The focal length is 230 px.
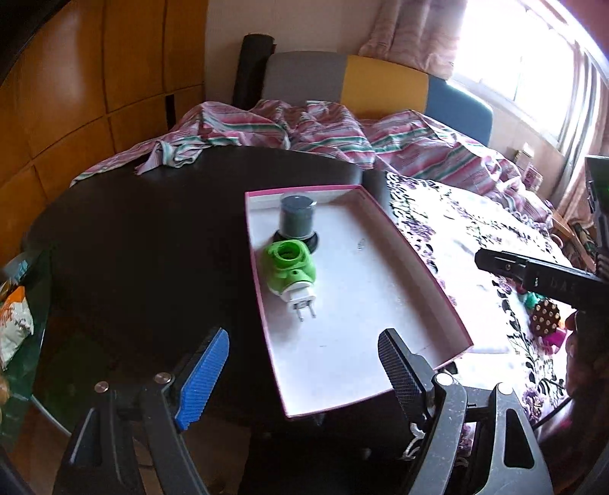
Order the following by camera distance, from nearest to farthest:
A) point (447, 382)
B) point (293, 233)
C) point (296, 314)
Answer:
point (447, 382) → point (296, 314) → point (293, 233)

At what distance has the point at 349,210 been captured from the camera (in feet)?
1.19

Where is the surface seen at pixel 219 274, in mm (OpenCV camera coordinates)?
(-98, 9, 266)

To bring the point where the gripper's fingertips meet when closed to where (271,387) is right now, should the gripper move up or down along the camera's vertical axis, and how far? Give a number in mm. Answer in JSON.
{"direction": "down", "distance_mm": 71}

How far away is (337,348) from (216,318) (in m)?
0.12

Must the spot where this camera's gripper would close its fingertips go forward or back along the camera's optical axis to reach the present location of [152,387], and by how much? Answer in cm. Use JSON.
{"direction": "back", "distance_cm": 7.0}

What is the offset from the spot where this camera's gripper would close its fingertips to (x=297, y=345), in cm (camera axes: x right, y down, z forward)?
(-0.4, 3.8, 7.7)

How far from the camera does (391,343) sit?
9.4 cm

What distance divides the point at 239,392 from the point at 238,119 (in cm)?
74.4

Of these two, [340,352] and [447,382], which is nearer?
[447,382]

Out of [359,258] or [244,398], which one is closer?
[244,398]

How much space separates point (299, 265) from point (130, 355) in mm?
203

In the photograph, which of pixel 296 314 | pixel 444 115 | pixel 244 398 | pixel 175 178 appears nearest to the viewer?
pixel 244 398

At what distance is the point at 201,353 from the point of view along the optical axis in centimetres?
8.6

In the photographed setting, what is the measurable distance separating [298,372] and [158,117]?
1.28m

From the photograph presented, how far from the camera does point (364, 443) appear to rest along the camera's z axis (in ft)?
0.50

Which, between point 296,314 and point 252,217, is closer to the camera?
point 296,314

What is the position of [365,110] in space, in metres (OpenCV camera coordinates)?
(0.274, -0.679, 0.826)

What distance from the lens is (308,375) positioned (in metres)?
0.19

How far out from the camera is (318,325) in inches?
8.78

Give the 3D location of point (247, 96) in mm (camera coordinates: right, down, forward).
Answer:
(-279, -864, 936)

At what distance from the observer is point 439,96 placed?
70.8cm

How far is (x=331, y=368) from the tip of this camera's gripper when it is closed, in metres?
0.09

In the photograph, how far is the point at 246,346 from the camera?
0.21 metres

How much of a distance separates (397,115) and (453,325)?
2.789 ft

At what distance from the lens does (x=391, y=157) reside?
67.7 centimetres

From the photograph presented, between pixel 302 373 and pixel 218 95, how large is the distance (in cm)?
159.2
